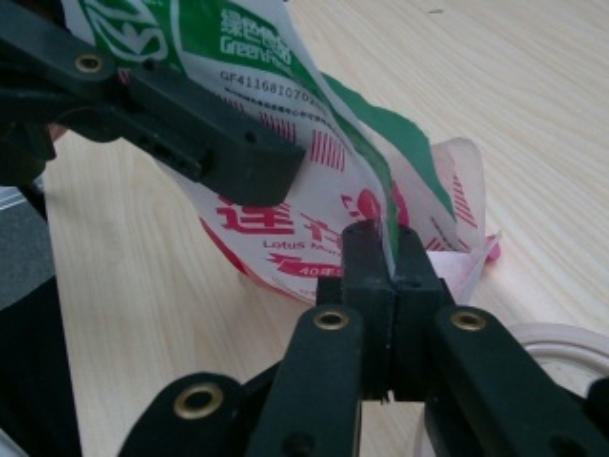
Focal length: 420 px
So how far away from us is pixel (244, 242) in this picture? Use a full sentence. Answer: Measured from the camera, pixel (244, 242) is 16.2cm away.
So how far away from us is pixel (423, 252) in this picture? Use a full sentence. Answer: Measured from the camera, pixel (423, 252) is 9.2cm away.
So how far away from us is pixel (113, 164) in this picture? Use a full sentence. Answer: Measured from the camera, pixel (113, 164) is 32.7cm away.
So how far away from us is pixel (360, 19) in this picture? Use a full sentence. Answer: Measured from the camera, pixel (360, 19) is 40.8cm away.
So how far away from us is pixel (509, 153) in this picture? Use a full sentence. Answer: Measured from the camera, pixel (509, 153) is 28.2cm away.
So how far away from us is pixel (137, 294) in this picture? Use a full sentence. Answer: Measured from the camera, pixel (137, 294) is 25.7cm away.
